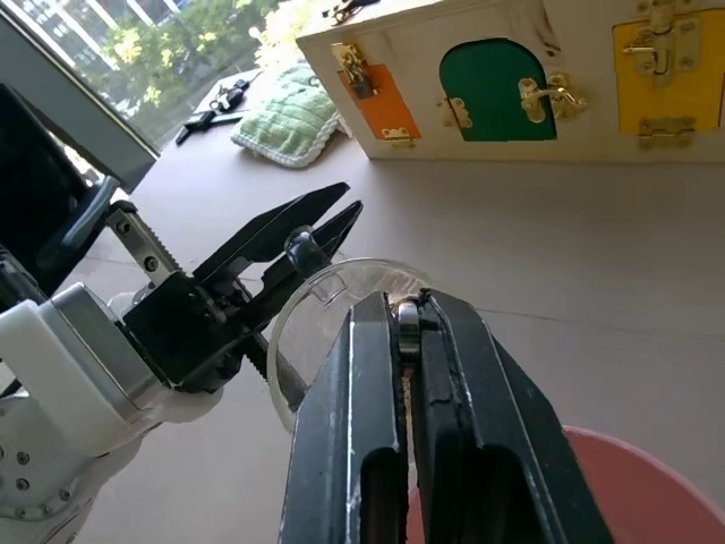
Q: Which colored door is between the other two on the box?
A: The green door is between the orange door and the yellow door.
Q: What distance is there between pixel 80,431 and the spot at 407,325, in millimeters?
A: 106
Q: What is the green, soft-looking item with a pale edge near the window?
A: A folded cloth
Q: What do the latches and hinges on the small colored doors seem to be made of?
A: They seem to be made of brass-colored metal.
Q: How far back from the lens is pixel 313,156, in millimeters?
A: 470
